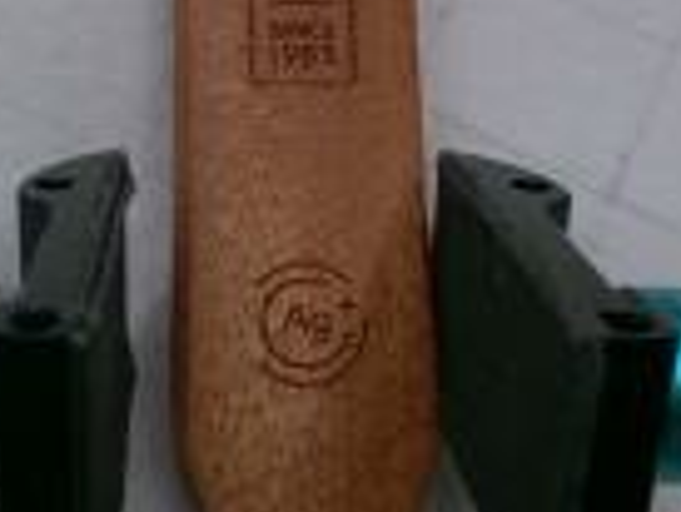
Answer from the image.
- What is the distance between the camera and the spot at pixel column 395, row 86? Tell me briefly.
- I'd estimate 10.9 cm.
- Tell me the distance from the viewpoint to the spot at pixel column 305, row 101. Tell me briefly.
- I'd say 10.7 cm.
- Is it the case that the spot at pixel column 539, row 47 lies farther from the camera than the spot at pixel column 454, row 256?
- yes
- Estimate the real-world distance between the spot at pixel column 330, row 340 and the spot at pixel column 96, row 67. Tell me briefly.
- I get 4.0 cm.
